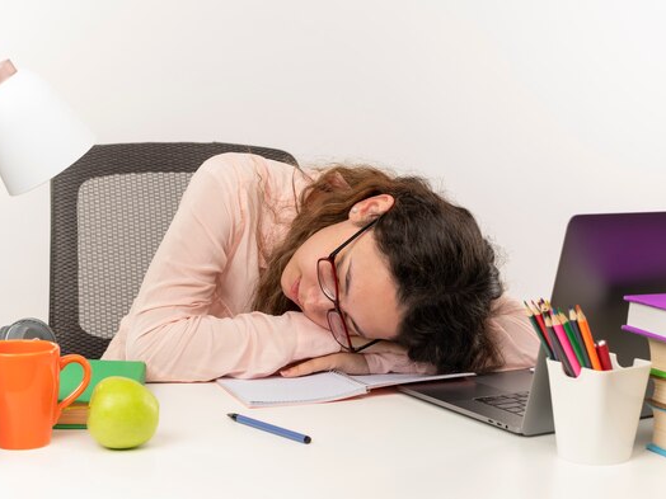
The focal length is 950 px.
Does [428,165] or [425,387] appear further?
[428,165]

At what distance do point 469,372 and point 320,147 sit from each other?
1.55 meters

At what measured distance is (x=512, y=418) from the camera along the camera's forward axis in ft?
3.97

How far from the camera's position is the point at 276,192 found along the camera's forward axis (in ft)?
5.79

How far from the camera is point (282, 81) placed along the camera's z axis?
9.52ft

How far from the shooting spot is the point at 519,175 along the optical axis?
3.16m

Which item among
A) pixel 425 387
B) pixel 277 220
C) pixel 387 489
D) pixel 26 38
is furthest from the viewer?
pixel 26 38

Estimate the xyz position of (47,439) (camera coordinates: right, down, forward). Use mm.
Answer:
(-318, 212, 1068)

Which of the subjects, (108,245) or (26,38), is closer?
(108,245)

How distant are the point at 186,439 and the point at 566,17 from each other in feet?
8.06

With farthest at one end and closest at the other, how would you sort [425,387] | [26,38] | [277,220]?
[26,38], [277,220], [425,387]

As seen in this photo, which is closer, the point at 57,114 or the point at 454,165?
the point at 57,114

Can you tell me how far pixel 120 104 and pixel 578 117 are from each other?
1.49 metres

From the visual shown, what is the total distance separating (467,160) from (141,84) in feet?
3.49

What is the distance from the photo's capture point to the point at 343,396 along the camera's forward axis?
1.32m

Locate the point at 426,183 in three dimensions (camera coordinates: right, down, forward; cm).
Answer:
(16, -12, 166)

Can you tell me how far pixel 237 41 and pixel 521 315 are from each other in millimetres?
1535

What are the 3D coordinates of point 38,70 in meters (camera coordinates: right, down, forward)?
(-0.83, -0.51, 2.71)

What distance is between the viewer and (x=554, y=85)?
3.16m

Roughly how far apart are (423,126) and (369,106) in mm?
199

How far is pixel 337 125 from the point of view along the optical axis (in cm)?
297

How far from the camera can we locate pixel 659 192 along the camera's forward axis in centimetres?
320

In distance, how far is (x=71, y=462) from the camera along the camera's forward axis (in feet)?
3.34
